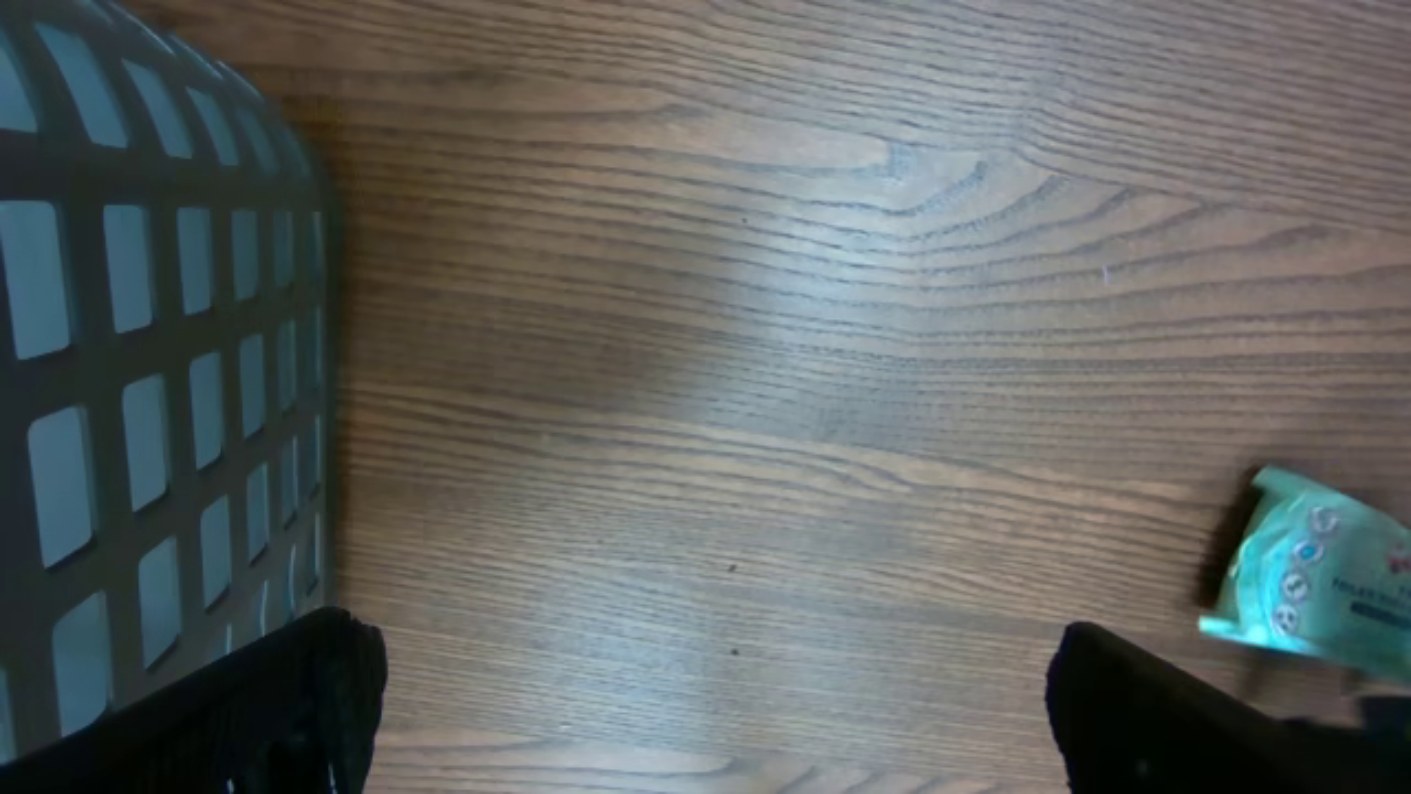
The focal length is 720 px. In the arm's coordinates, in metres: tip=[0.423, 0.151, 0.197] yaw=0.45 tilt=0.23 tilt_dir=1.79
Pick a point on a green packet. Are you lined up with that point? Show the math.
Green packet: at (1315, 594)
Going straight down, the gripper lands at: (679, 368)
Error right in the picture: about 0.271 m
Error up in the picture: about -0.093 m
Picture right, in the arm's axes = (cos(yaw), sin(yaw)) = (cos(0.45), sin(0.45)) = (0.900, 0.435)
Picture up, in the arm's axes = (-sin(yaw), cos(yaw)) = (-0.435, 0.900)
Move = error right * picture right + error up * picture up = 0.271 * (0.900, 0.435) + (-0.093) * (-0.435, 0.900) = (0.284, 0.034) m
Target = tip + move = (0.423, 0.151) + (0.284, 0.034) = (0.707, 0.185) m
Distance to move = sqrt(0.284^2 + 0.034^2) = 0.286 m
Lined up (within 0.02 m)? 0.286 >= 0.02, so no
